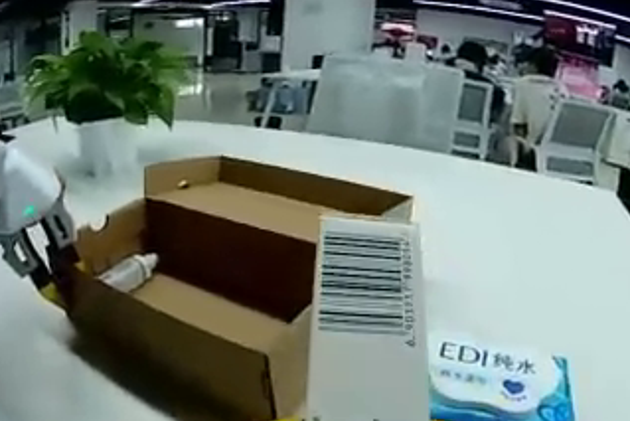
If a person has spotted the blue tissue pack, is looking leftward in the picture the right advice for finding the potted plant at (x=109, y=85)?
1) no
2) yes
2
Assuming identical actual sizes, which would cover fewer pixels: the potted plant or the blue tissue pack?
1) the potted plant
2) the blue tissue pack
1
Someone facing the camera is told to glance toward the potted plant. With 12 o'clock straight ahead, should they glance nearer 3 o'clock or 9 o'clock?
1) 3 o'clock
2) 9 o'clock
1
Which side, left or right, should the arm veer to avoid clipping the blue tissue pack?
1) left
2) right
1
